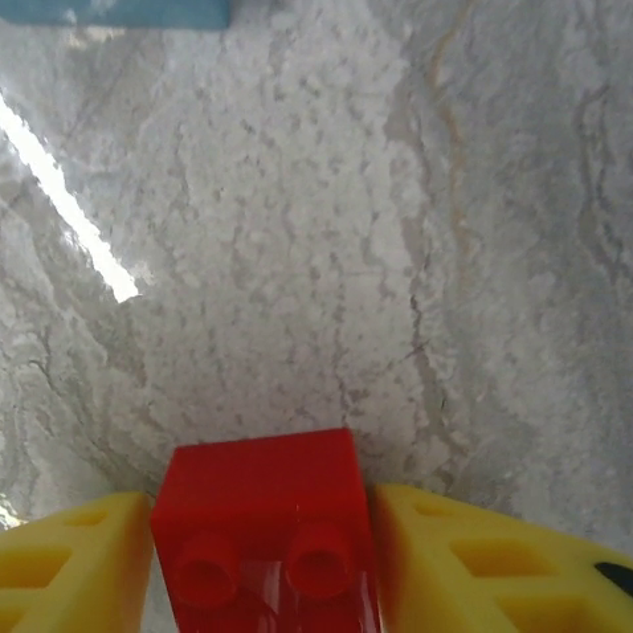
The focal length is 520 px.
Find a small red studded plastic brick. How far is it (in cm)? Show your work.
Pixel: (254, 481)
Endpoints: (157, 553), (371, 529)
Span in the image = sqrt((371 - 157)**2 + (553 - 529)**2) = 215 px
True span ~ 3.2 cm
Depth = focal length * true span / span in the image = 520 * 3.2 / 215 = 7.7 cm
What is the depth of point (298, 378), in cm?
8.7
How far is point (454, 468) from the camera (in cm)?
9.0
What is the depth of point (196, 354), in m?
0.087
